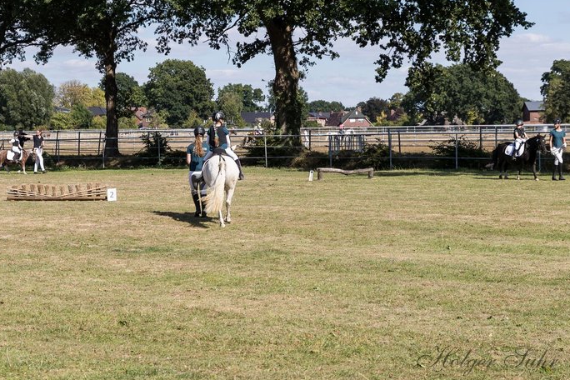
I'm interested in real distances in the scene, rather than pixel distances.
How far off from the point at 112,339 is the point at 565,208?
15.8 m

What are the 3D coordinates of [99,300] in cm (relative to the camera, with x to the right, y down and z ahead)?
(-230, 137, 1188)

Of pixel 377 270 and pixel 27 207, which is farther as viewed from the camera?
pixel 27 207

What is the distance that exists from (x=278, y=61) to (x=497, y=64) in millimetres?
9953

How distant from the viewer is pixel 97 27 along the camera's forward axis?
51103 millimetres

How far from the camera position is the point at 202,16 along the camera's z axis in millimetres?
41623

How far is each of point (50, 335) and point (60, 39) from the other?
46560 millimetres

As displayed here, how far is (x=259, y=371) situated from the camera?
8521 millimetres

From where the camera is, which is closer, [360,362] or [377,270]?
[360,362]

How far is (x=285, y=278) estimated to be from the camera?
44.4 ft

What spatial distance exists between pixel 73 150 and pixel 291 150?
820 inches

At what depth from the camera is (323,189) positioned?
99.1 feet

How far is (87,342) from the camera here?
9593 mm

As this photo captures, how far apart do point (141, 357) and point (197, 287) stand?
3.81 meters

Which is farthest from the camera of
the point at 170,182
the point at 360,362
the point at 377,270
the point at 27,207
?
the point at 170,182

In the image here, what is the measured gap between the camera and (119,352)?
917 cm

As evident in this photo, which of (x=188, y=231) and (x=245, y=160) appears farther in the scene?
(x=245, y=160)

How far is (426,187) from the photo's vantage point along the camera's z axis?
101 ft

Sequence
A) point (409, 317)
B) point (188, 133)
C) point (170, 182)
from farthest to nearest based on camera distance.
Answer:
point (188, 133) > point (170, 182) > point (409, 317)

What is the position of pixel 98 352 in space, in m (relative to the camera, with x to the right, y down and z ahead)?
(-1.78, 1.56, 9.16)

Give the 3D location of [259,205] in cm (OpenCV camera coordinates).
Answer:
(-65, 39, 2455)

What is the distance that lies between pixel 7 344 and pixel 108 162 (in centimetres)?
4051

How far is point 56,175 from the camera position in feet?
133
